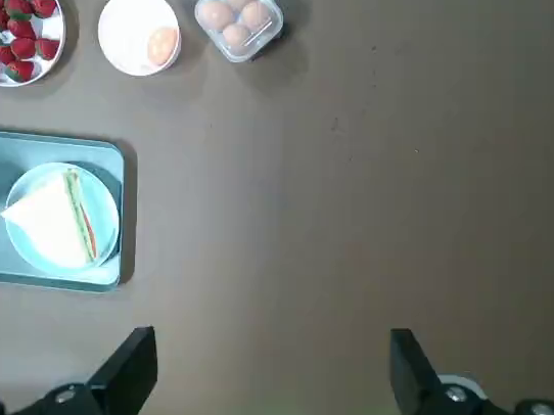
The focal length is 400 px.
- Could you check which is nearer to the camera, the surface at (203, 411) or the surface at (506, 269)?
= surface at (506, 269)
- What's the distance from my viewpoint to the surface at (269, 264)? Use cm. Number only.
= 65.4
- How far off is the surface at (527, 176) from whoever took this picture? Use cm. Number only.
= 59.0
